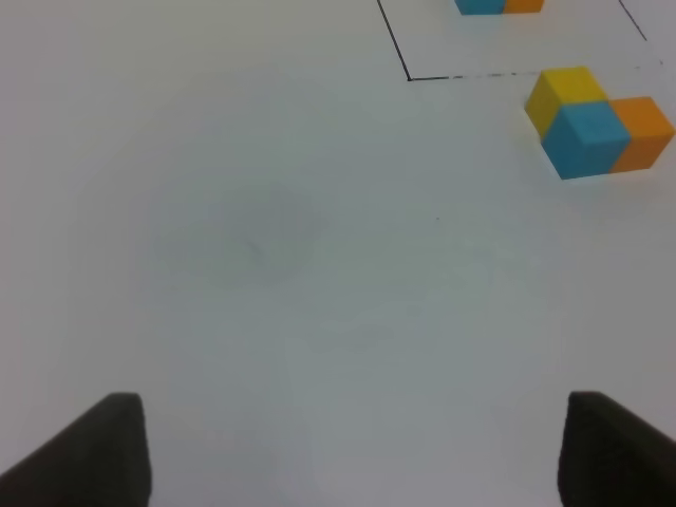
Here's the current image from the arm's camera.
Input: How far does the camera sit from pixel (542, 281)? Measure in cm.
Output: 42.4cm
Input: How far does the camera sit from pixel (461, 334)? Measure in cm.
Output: 39.3cm
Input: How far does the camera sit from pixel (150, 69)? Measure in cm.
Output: 49.9cm
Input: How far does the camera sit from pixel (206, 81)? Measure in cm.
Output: 49.9cm
